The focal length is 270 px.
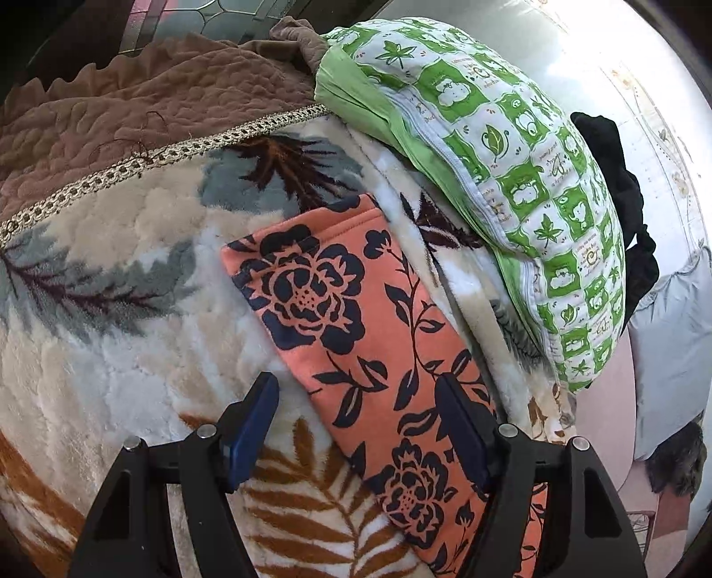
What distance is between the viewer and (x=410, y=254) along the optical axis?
0.21 meters

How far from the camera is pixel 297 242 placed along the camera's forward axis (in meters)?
0.15

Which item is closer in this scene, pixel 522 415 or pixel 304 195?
pixel 304 195

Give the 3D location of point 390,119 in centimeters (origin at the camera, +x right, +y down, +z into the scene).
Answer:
(3.0, -15.8, 19.1)

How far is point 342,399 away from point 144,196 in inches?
5.83

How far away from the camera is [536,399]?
12.14 inches

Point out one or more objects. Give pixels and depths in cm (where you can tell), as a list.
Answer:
- garment [356,337]: 15.1 cm
- pillow [503,177]: 17.6 cm
- blanket [110,311]

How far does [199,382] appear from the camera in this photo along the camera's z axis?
0.323 feet

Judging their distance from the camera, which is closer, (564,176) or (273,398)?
(273,398)

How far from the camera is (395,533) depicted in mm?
119

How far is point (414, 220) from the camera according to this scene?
0.726 feet

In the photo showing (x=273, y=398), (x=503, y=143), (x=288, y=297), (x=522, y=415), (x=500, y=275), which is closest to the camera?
(x=273, y=398)

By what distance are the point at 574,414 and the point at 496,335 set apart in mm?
416

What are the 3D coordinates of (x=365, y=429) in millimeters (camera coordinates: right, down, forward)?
(5, 66, 136)

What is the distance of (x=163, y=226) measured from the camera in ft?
0.34

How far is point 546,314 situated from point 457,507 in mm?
206

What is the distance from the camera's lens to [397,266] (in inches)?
7.35

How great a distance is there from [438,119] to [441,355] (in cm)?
18.1
